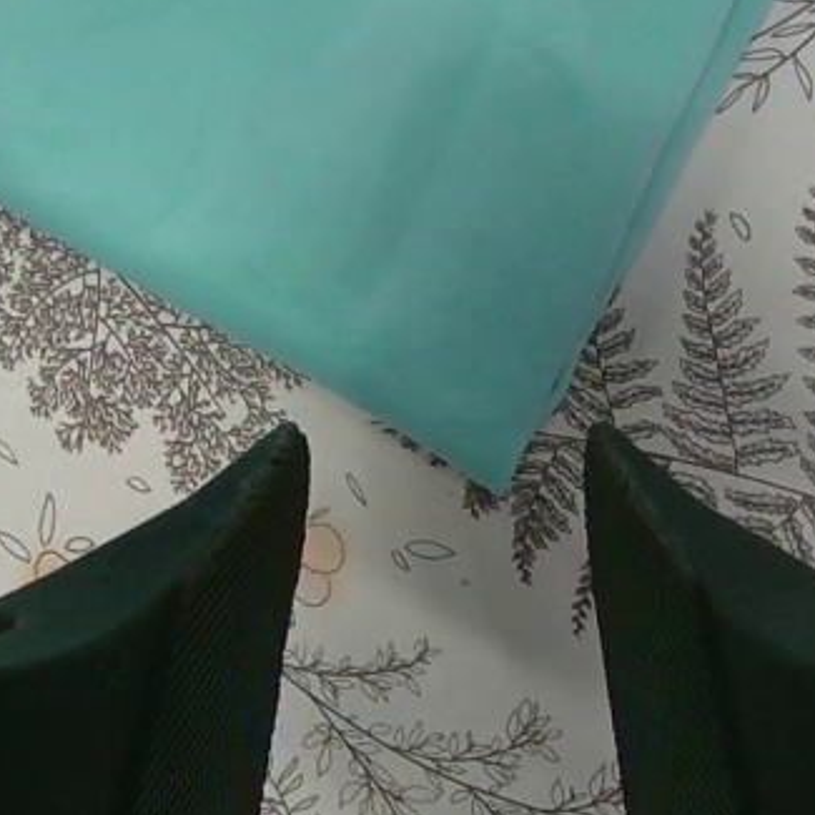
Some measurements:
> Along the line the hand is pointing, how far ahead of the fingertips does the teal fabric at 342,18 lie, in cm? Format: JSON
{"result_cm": 6.9}
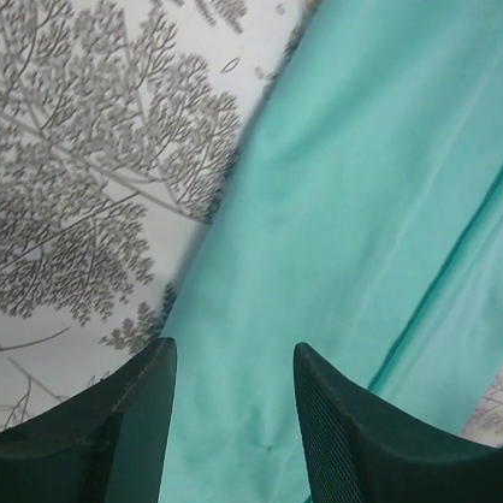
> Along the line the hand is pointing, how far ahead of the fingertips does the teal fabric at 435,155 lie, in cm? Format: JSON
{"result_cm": 11.1}
